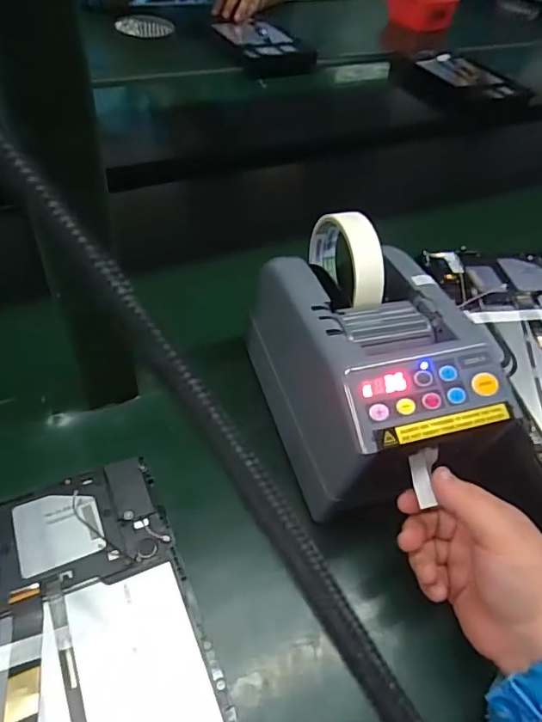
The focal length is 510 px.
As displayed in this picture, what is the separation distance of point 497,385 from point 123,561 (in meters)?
0.232

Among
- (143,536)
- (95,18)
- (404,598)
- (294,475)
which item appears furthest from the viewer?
(95,18)

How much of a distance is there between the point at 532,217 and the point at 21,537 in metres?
1.188

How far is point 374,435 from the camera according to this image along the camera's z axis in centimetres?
27.4

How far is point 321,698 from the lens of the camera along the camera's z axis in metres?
0.300

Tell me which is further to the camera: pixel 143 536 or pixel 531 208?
pixel 531 208

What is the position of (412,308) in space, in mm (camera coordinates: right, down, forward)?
(96, -35, 345)

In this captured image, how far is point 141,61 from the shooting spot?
1079 mm

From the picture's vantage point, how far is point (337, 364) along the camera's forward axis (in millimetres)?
293

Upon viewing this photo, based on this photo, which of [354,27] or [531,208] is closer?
[531,208]

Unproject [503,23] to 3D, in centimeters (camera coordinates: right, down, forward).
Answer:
(65.7, -95.4, 144.0)

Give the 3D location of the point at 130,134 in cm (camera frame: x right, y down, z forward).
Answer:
(-37.6, -60.6, 136.3)

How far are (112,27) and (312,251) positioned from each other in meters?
0.914

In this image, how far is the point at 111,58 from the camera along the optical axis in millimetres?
1052

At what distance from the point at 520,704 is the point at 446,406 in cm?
15.6

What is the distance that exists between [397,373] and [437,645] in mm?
177

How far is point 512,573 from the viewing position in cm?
27.1

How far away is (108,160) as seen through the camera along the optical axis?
1.377 meters

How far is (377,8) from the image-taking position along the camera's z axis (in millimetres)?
1306

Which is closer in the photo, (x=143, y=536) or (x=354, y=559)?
(x=143, y=536)

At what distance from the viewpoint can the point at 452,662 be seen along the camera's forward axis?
1.027 ft

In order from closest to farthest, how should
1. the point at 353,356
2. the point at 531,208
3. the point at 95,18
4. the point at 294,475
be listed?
the point at 353,356, the point at 294,475, the point at 95,18, the point at 531,208

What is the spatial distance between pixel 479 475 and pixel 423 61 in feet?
3.367
